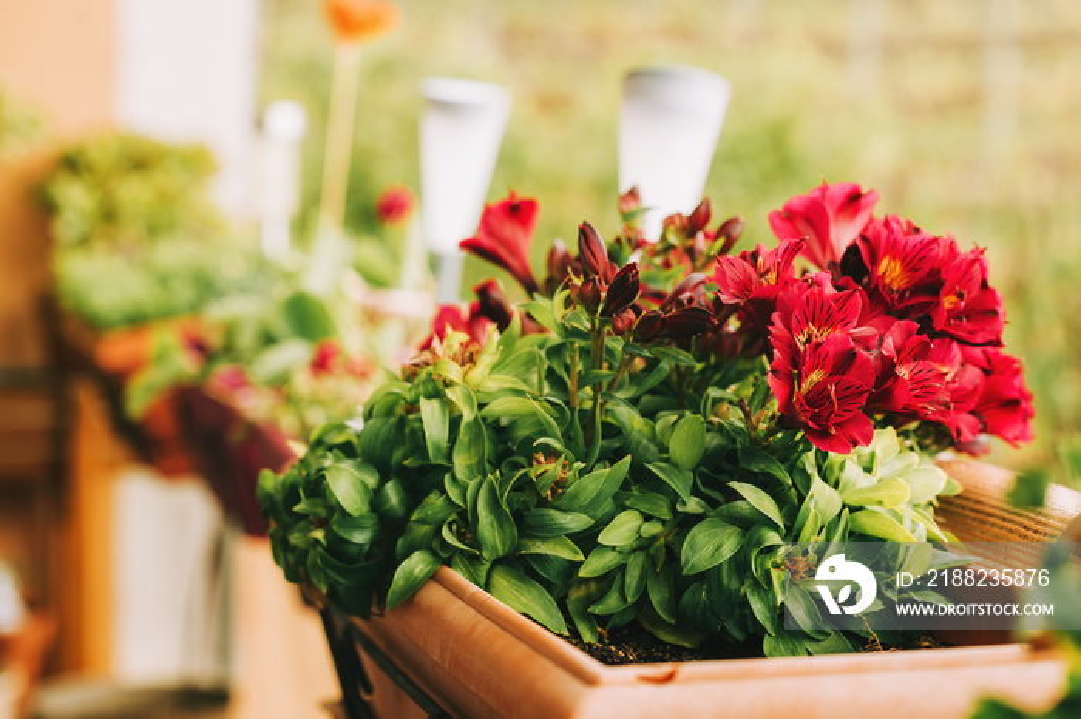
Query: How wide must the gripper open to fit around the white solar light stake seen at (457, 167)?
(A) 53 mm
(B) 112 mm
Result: (A) 53 mm
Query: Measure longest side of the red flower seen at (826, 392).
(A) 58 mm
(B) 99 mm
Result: (A) 58 mm
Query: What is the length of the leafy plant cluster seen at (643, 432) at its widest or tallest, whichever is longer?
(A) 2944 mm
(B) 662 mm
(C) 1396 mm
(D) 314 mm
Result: (D) 314 mm
